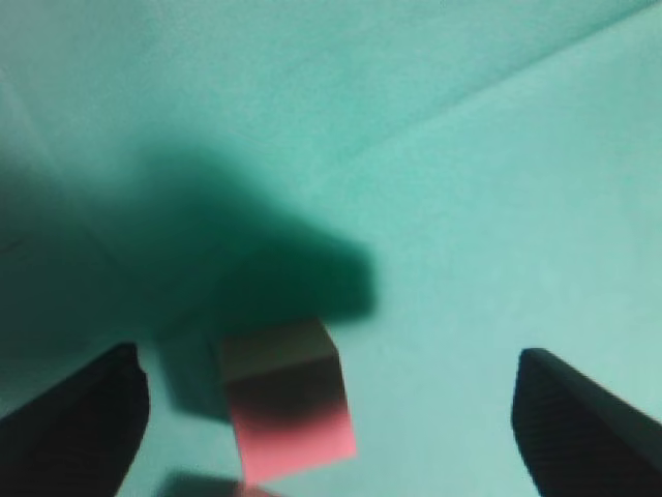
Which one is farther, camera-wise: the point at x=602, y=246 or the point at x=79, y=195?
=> the point at x=602, y=246
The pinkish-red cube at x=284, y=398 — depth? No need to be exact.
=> 12 cm
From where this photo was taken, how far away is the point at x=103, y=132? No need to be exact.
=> 13 cm
